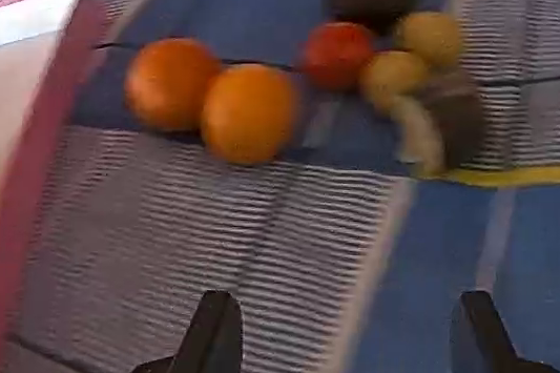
Prompt: If the wrist camera were rolled a half turn about its viewing axis before the shot, which side of the orange located at <250, 110> would the red fruit located at <337, 49> appear on, right or left?
(A) left (B) right
Response: A

Prompt: Suppose the orange located at <250, 110> is dragged straight away from the red fruit located at <337, 49>. Which way does it move in the camera's view, left or right?
(A) right (B) left
Response: B

